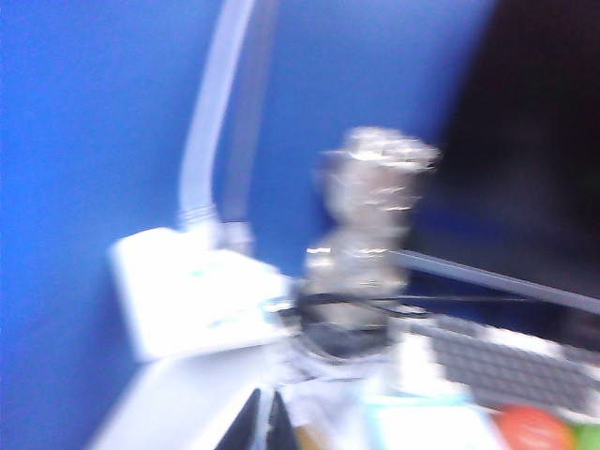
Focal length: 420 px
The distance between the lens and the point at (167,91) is 35.1 cm.
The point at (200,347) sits 32.3 cm from the camera.
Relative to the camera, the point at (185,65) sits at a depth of 37.1 cm.
